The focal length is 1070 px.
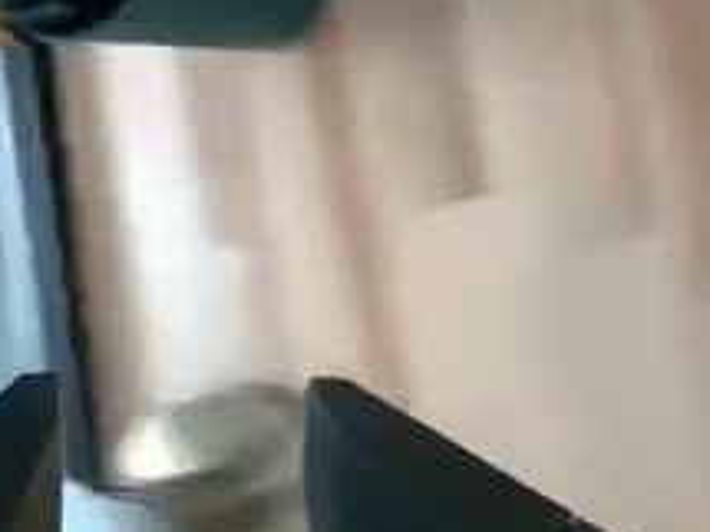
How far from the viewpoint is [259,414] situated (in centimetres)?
39.0

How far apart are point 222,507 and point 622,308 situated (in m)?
0.141

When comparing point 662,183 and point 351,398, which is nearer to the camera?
point 351,398

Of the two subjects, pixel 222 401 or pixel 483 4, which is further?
pixel 222 401

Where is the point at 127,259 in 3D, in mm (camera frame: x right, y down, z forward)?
(-96, -3, 445)

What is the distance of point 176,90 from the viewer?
432 millimetres

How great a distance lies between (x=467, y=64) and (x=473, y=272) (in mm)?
69

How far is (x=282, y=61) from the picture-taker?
409 millimetres

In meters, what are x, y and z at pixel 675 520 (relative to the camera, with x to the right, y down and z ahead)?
(0.090, 0.074, 0.341)

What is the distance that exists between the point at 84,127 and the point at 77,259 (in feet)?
0.191

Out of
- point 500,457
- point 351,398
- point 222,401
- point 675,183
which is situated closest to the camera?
point 351,398

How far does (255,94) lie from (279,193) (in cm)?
4.0

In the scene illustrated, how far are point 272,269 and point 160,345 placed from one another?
6.4 cm

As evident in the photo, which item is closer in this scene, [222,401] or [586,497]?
[586,497]

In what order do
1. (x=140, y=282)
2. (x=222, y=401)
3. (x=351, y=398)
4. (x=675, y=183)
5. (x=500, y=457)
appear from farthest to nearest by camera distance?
(x=140, y=282) > (x=222, y=401) > (x=500, y=457) > (x=675, y=183) > (x=351, y=398)

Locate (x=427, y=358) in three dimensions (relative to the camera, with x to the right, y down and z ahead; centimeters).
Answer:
(2.2, 3.1, 37.9)

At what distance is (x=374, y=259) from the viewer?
1.277 ft

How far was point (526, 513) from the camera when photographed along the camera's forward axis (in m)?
0.080

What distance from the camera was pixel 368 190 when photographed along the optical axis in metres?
0.390

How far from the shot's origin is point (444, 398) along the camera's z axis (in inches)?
14.78

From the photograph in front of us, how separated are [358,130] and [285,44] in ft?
0.153

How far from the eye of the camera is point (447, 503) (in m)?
0.081

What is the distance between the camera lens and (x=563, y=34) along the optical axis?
1.171 ft
